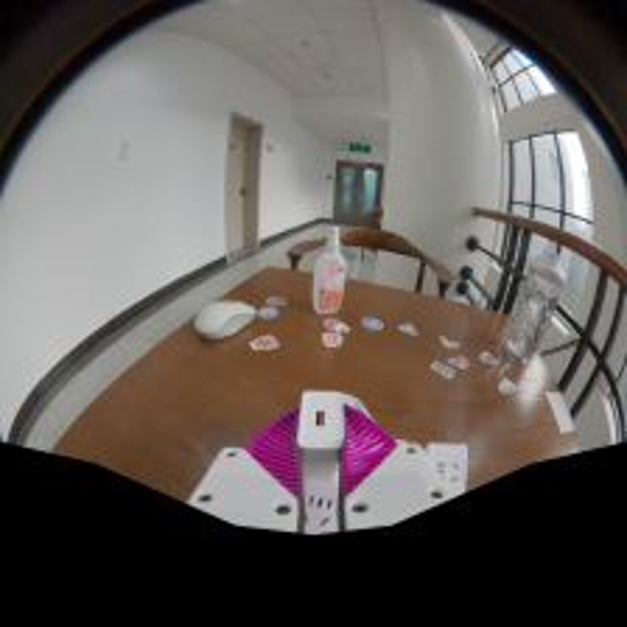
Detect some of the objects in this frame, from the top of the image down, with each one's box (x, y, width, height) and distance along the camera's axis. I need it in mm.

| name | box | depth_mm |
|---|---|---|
| clear plastic bottle | [314, 227, 33, 87] | 388 |
| wooden chair | [286, 230, 170, 67] | 1041 |
| white computer mouse | [196, 300, 59, 39] | 341 |
| small paper sticker | [361, 316, 22, 14] | 415 |
| small paper sticker | [322, 319, 28, 14] | 402 |
| small paper sticker | [322, 333, 22, 14] | 364 |
| small paper sticker | [249, 336, 31, 14] | 347 |
| small paper sticker | [448, 355, 22, 14] | 325 |
| small paper sticker | [431, 361, 22, 20] | 307 |
| small paper sticker | [498, 378, 20, 17] | 273 |

